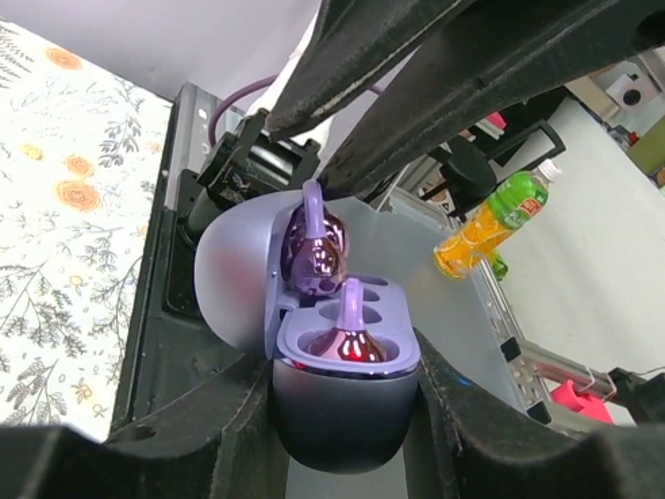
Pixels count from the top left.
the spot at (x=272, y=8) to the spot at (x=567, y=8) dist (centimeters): 61.4
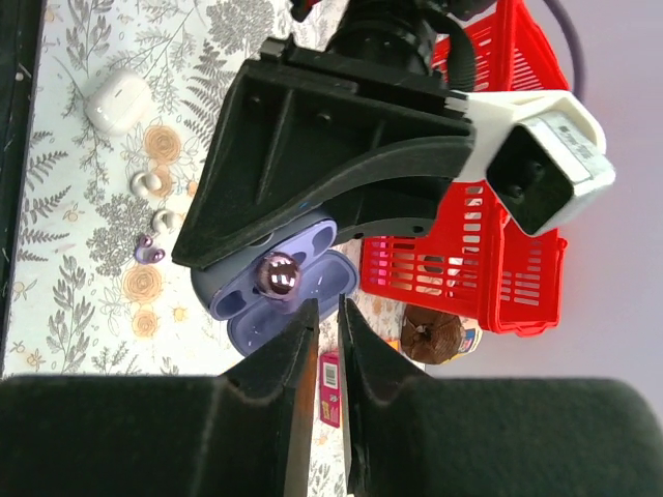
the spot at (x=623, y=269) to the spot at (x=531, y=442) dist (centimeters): 78.8
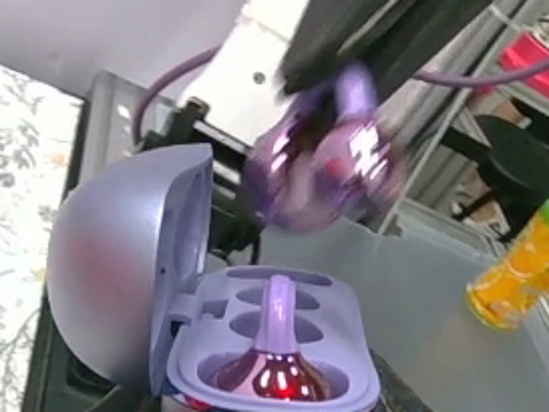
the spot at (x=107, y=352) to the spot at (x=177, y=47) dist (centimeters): 68.4
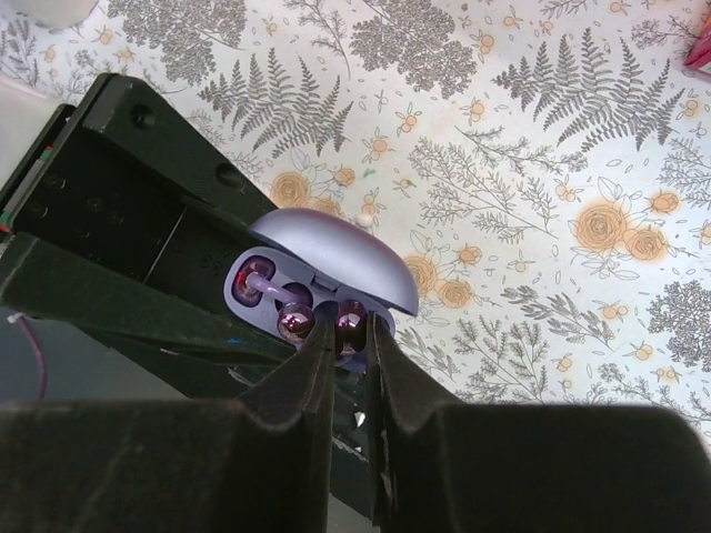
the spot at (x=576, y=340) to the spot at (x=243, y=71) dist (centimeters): 40.9
